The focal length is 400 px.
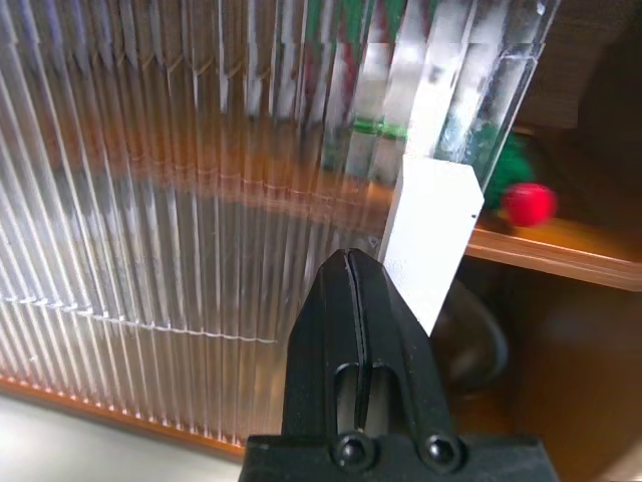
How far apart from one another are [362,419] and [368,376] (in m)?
0.011

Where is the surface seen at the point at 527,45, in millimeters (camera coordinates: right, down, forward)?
(55, -51, 102)

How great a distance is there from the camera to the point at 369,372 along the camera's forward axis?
0.230 feet

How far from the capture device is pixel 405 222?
101mm

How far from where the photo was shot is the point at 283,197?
0.445 ft

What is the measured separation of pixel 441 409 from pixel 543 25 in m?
0.104

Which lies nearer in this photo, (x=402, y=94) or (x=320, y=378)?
(x=320, y=378)

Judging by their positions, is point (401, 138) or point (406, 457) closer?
point (406, 457)

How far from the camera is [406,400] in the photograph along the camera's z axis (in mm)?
65

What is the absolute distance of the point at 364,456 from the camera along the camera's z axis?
0.059 meters

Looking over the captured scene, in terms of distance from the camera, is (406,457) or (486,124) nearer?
(406,457)

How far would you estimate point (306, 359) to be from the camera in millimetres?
71

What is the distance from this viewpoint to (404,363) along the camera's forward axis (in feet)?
0.226

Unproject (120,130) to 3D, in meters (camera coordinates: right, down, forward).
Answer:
(-0.071, -0.040, 0.143)

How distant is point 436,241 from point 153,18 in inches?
4.48

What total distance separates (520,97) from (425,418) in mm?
81

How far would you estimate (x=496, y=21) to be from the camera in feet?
0.340
